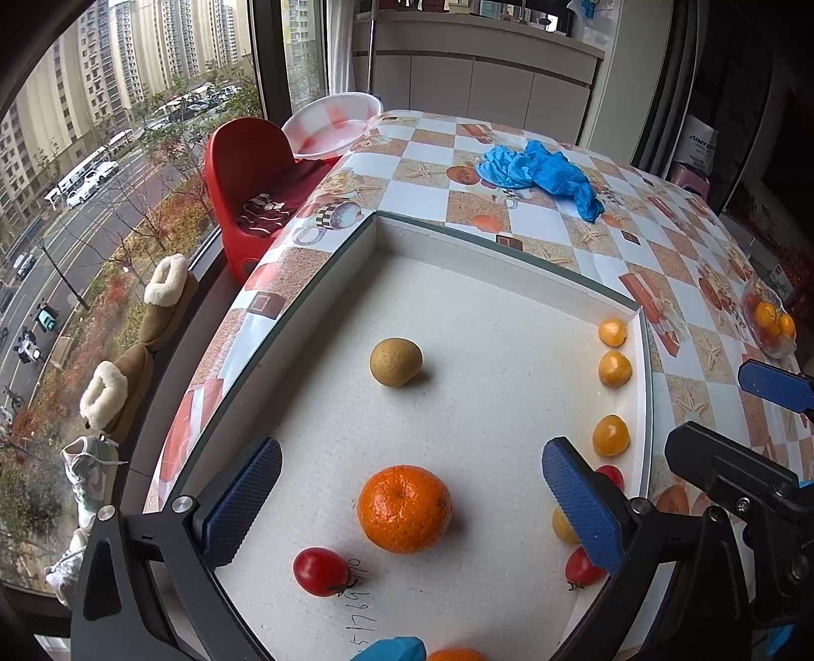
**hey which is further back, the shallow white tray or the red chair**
Ranking the shallow white tray and the red chair by depth, the farther comes out as the red chair.

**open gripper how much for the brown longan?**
To fit around the brown longan, the fingers should spread 2.8 cm.

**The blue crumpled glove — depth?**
The distance between the camera and the blue crumpled glove comes out to 30.7 cm.

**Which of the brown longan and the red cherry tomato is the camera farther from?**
Given the brown longan and the red cherry tomato, the farther one from the lens is the brown longan.

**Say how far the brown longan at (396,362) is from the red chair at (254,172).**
A straight line from the brown longan to the red chair would be 81.8 cm long.

